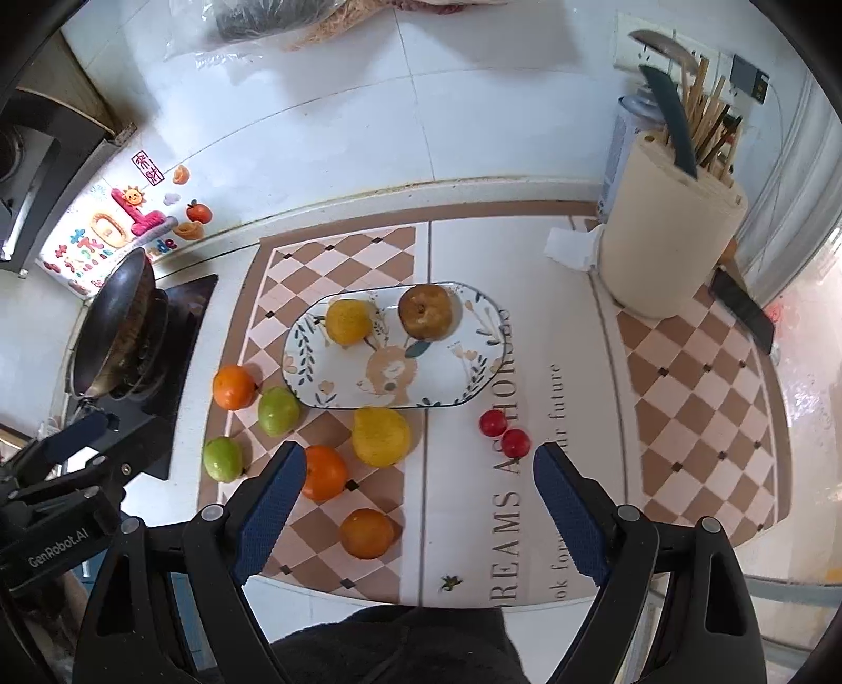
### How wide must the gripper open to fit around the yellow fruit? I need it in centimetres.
about 5.5 centimeters

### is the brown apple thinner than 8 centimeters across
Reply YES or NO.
YES

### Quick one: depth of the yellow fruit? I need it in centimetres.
about 36.7 centimeters

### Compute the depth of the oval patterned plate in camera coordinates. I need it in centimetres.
about 35.3 centimeters

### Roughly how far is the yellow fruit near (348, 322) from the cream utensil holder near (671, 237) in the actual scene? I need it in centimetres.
about 37.2 centimeters

